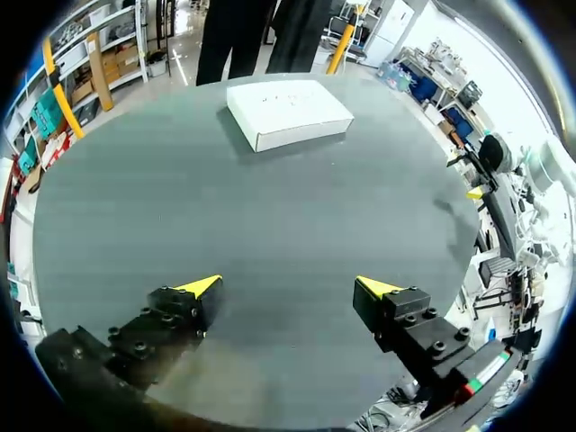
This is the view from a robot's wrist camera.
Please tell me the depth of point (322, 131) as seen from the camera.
31.2 cm
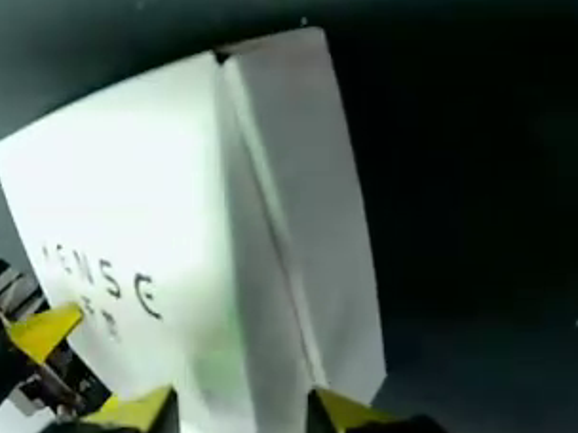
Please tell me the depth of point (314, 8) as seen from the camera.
9.5 cm
